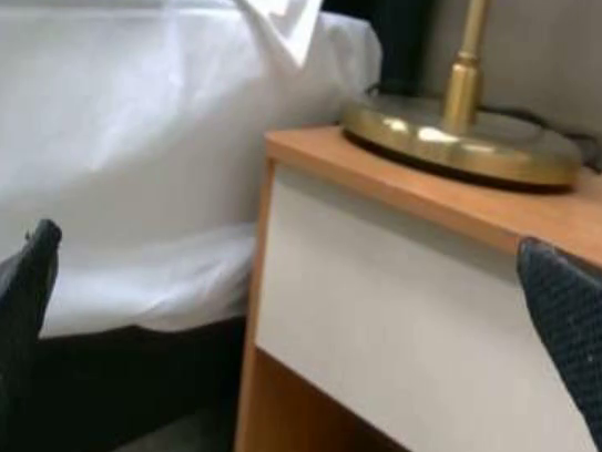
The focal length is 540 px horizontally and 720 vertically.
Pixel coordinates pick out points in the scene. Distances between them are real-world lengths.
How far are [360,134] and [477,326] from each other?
0.17 m

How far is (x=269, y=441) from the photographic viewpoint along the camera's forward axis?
574 mm

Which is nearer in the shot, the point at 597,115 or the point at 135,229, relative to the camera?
the point at 135,229

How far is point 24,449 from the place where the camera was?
415mm

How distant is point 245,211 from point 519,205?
240 millimetres

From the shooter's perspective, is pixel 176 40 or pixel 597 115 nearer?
pixel 176 40

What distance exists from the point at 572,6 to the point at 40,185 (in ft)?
1.79

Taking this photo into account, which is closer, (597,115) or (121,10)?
(121,10)

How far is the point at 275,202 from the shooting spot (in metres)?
0.48

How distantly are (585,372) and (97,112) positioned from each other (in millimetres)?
359

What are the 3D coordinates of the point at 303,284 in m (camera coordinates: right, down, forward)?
(0.000, 0.039, 0.473)

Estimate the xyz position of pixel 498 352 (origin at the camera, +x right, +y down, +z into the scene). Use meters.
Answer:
(0.132, 0.065, 0.376)

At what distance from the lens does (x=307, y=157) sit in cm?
44.8

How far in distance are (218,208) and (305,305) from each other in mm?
104

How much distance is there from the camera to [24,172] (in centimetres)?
35.3

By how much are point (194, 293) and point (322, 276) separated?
0.11m

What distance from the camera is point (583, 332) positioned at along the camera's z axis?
107 mm

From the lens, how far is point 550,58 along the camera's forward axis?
623mm

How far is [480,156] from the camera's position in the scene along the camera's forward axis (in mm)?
438

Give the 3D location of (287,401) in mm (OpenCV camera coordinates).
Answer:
(-16, 144, 583)

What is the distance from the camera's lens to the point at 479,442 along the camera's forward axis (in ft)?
1.28
